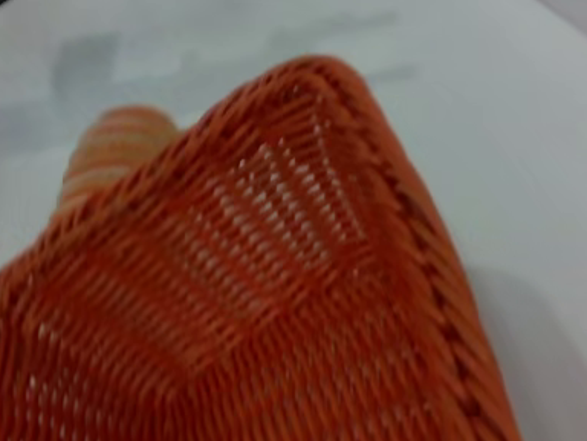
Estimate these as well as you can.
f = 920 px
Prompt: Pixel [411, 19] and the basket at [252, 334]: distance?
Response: approx. 288 mm

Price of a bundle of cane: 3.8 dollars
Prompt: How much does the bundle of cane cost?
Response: 3.8 dollars

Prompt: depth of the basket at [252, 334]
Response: approx. 459 mm

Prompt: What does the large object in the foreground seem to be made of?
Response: Woven wicker or plastic strands

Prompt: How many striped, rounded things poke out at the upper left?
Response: One

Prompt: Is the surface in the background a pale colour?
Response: Yes, it is.

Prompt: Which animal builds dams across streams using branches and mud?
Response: The beaver

